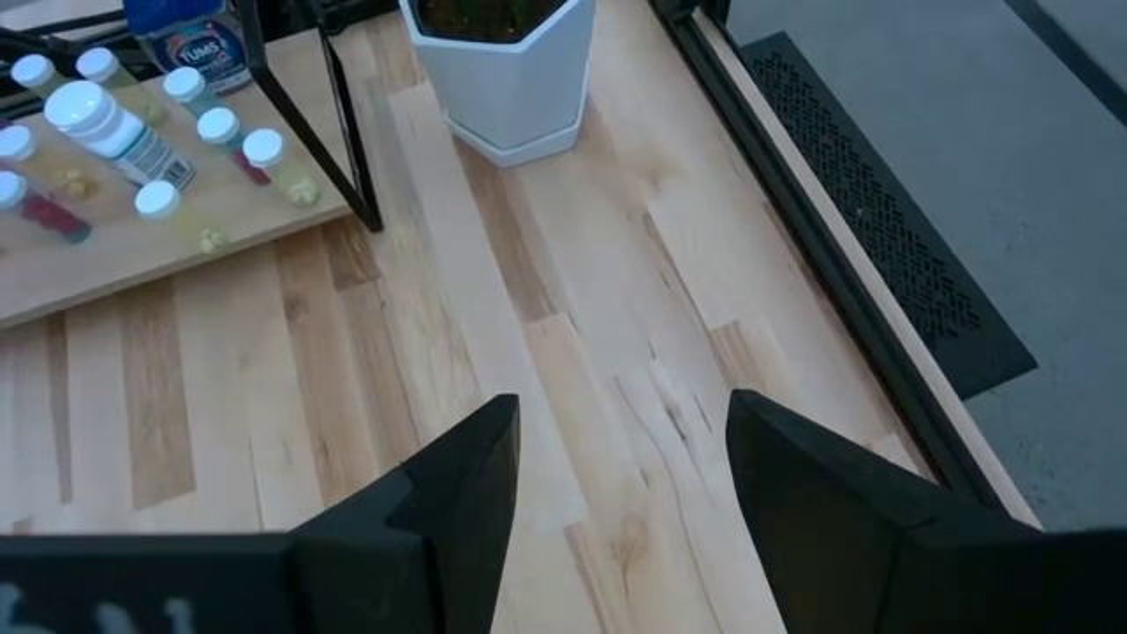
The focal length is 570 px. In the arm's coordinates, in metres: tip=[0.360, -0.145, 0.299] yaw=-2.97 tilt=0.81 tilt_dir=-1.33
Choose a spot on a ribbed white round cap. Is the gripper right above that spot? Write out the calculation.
Ribbed white round cap: pixel (217, 125)
Going straight down, the gripper lands at: (619, 545)
Gap right in the image ~ -0.271 m
Gap up in the image ~ 0.263 m
Image right, in the arm's axes = (cos(yaw), sin(yaw)) = (cos(-2.97), sin(-2.97)) = (-0.985, -0.171)
Image up, in the arm's axes = (-sin(yaw), cos(yaw)) = (0.171, -0.985)
Move = gap right * image right + gap up * image up = -0.271 * (-0.985, -0.171) + 0.263 * (0.171, -0.985) = (0.312, -0.213) m
Target = tip + move = (0.360, -0.145) + (0.312, -0.213) = (0.672, -0.358) m
Distance to move = sqrt(0.312**2 + (-0.213)**2) = 0.378 m
Lined up (within 0.02 m)? 0.378 >= 0.02, so no
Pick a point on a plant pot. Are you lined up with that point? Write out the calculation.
Plant pot: pixel (511, 87)
Going straight down, the gripper lands at: (619, 545)
Gap right in the image ~ -0.066 m
Gap up in the image ~ 0.291 m
Image right, in the arm's axes = (cos(yaw), sin(yaw)) = (cos(-2.97), sin(-2.97)) = (-0.985, -0.171)
Image up, in the arm's axes = (-sin(yaw), cos(yaw)) = (0.171, -0.985)
Move = gap right * image right + gap up * image up = -0.066 * (-0.985, -0.171) + 0.291 * (0.171, -0.985) = (0.115, -0.275) m
Target = tip + move = (0.360, -0.145) + (0.115, -0.275) = (0.475, -0.420) m
Distance to move = sqrt(0.115**2 + (-0.275)**2) = 0.298 m
Lined up (within 0.02 m)? 0.298 >= 0.02, so no
